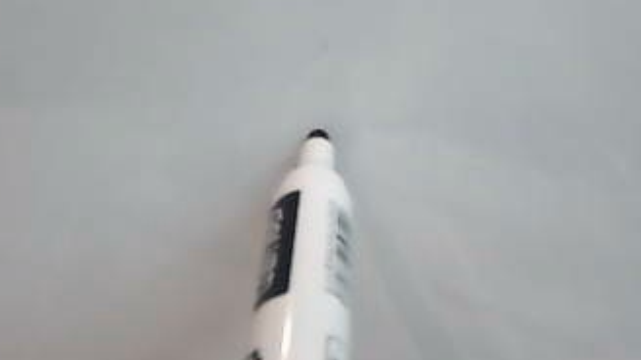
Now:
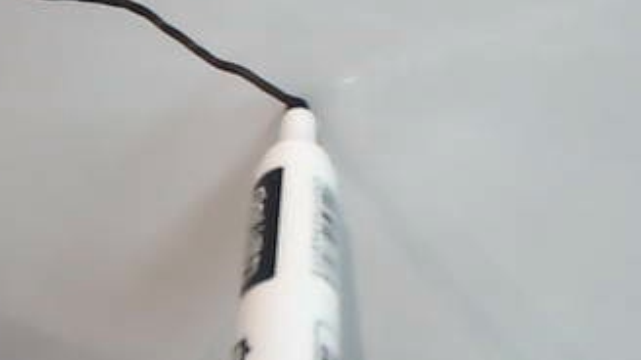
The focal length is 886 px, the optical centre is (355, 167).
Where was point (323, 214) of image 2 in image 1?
moved
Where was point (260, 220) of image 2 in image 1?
moved
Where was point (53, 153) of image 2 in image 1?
out of view
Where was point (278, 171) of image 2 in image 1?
moved
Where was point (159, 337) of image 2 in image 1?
out of view
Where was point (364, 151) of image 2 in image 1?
out of view
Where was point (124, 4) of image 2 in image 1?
out of view
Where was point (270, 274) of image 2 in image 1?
moved
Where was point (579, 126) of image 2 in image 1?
out of view
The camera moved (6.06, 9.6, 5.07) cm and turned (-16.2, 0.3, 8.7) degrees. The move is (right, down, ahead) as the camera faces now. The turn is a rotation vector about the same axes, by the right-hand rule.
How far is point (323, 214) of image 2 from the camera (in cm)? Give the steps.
In image 1: it moved, so can't triangulate
Depth by eye ≈ 14.3 cm
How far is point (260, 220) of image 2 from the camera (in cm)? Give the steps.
In image 1: it moved, so can't triangulate
Depth by eye ≈ 14.0 cm
